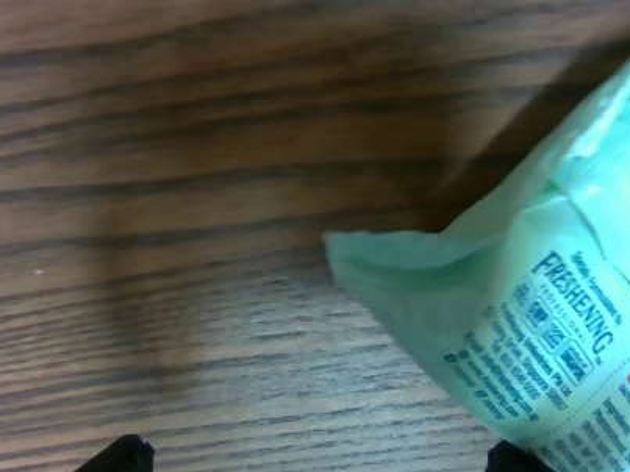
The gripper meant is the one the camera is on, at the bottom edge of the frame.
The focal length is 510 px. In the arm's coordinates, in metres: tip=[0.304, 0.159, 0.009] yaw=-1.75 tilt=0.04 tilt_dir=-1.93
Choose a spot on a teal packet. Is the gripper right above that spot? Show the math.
Teal packet: at (613, 307)
Where the gripper would land: (329, 407)
Offset right in the picture ≈ 0.046 m
Offset up in the picture ≈ 0.032 m
Picture right, in the arm's axes = (cos(yaw), sin(yaw)) = (cos(-1.75), sin(-1.75)) = (-0.178, -0.984)
Picture up, in the arm's axes = (-sin(yaw), cos(yaw)) = (0.984, -0.178)
Move = offset right × picture right + offset up × picture up = 0.046 × (-0.178, -0.984) + 0.032 × (0.984, -0.178) = (0.023, -0.051) m
Goal = tip + move = (0.304, 0.159) + (0.023, -0.051) = (0.327, 0.108) m
Distance to move = √(0.023² + (-0.051)²) = 0.056 m
Lined up (within 0.02 m)? 0.056 ≥ 0.02, so no
